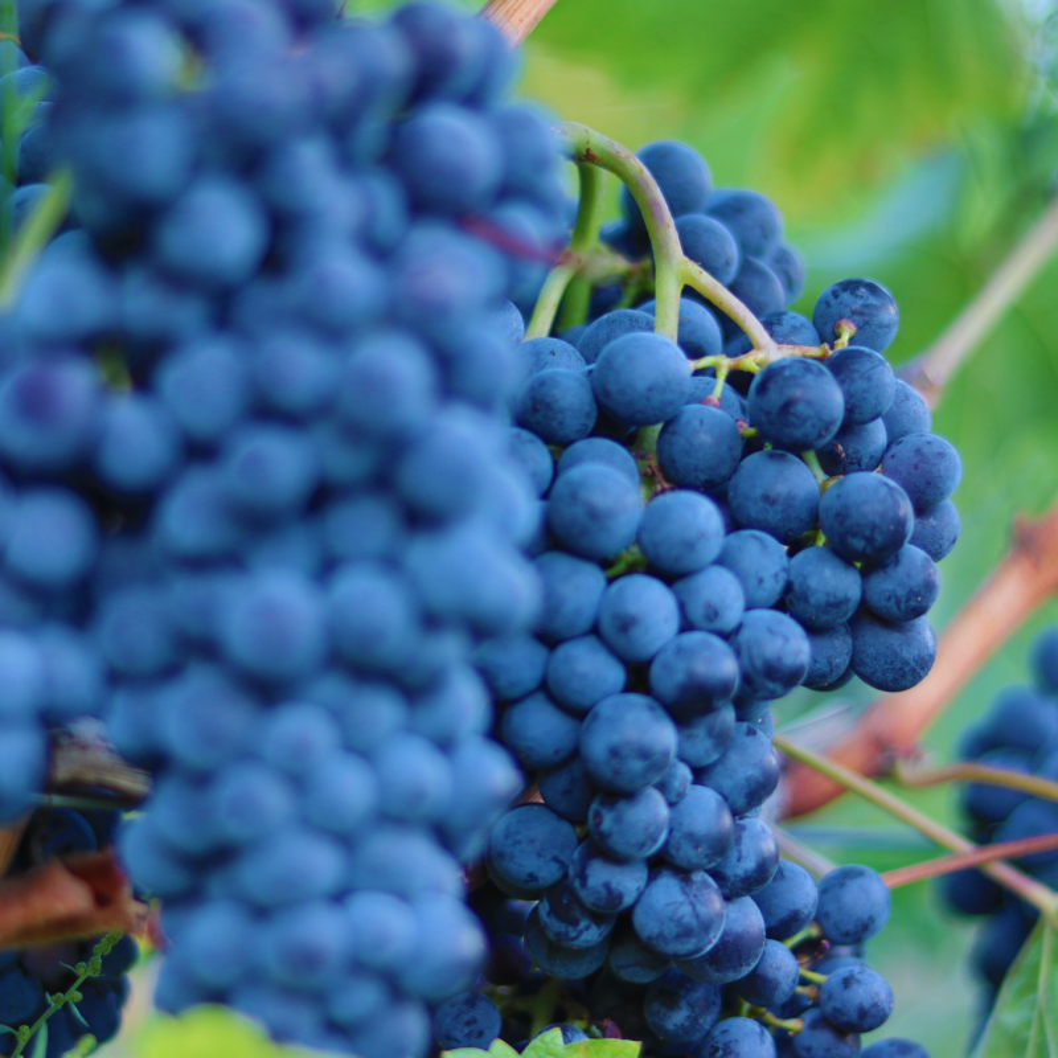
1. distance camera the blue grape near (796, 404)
10 inches
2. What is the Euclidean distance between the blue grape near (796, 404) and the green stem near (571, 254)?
2 inches
